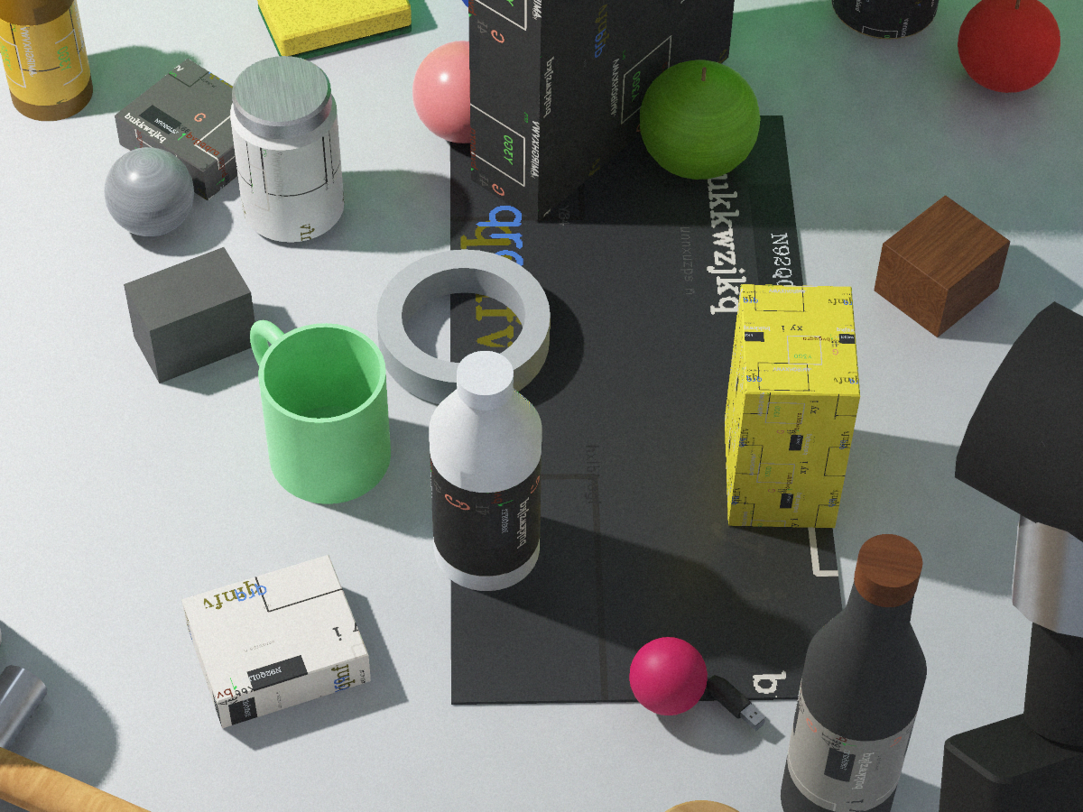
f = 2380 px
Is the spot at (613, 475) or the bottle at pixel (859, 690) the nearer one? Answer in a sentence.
Depth-wise, of the spot at (613, 475) and the bottle at pixel (859, 690), the nearer is the bottle at pixel (859, 690).
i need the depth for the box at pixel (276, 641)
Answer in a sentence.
The box at pixel (276, 641) is at a depth of 4.3ft.
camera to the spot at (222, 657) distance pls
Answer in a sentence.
The spot at (222, 657) is at a depth of 4.3ft.
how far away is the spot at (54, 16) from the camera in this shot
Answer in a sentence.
Relative to the camera, the spot at (54, 16) sits at a depth of 5.0ft.
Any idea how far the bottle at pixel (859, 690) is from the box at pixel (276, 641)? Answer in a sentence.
The distance of the bottle at pixel (859, 690) from the box at pixel (276, 641) is about 1.1ft.
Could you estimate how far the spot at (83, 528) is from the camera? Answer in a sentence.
The spot at (83, 528) sits 4.6ft from the camera.
